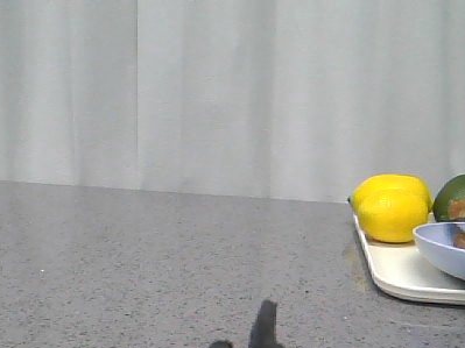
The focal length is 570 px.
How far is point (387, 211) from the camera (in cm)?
57.4
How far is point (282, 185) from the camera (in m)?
0.790
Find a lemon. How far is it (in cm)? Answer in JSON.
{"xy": [389, 214], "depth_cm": 57.3}
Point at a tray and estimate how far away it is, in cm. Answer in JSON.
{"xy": [403, 274], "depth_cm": 51.0}
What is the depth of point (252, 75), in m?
0.746
